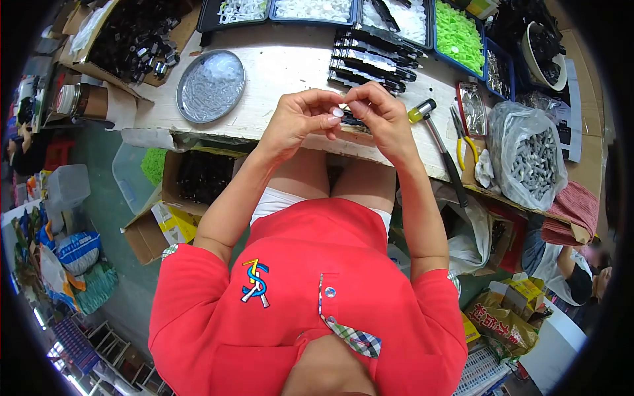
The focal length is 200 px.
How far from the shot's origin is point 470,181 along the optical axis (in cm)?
33.7

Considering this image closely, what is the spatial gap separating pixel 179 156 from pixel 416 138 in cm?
80.5

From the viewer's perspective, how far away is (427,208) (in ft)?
0.826

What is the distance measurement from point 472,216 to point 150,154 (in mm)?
1490

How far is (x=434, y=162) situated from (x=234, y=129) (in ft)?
1.237

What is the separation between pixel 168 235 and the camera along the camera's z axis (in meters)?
0.659

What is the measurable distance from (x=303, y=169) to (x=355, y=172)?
134 mm

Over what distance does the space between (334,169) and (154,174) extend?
1061mm

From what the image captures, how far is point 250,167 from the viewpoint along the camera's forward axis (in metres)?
0.248

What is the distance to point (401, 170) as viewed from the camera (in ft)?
0.780

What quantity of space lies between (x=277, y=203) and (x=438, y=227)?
1.101ft

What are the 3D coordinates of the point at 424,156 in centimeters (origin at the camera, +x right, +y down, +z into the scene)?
(21.4, -6.7, 33.7)

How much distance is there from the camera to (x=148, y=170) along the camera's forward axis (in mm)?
922

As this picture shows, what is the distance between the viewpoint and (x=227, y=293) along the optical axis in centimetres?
17.2

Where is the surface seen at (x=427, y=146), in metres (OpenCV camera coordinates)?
(0.220, -0.085, 0.332)

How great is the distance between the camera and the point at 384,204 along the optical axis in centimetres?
46.5

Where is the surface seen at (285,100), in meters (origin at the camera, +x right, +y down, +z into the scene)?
(-0.030, -0.109, 0.225)

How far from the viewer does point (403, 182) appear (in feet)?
0.847
